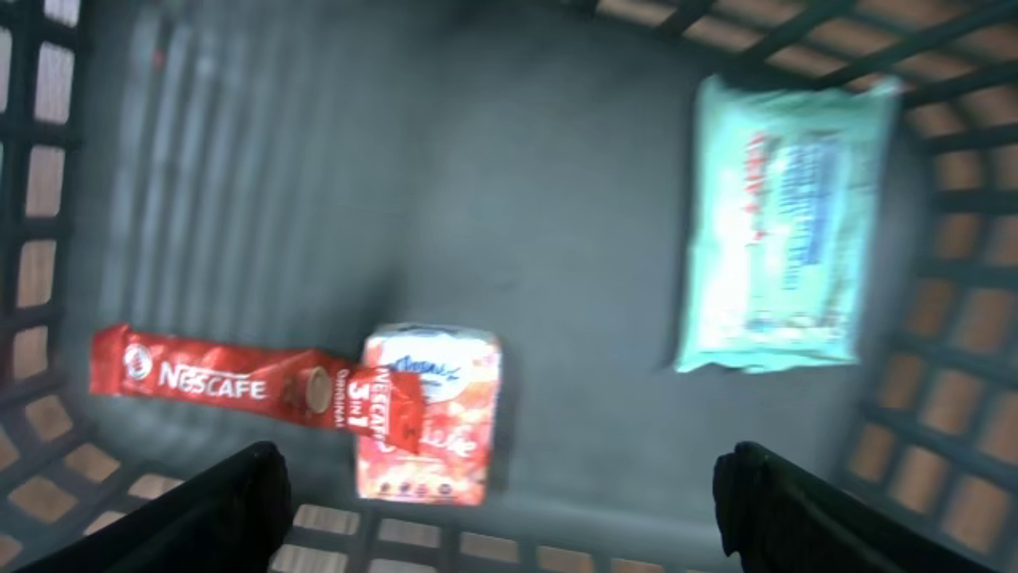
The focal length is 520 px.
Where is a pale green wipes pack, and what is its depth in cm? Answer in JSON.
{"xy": [792, 144], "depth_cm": 19.9}
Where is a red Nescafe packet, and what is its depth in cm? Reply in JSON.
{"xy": [303, 387], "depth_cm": 21.5}
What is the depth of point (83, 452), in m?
0.209
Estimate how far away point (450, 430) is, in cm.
21.4
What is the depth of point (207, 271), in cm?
22.2
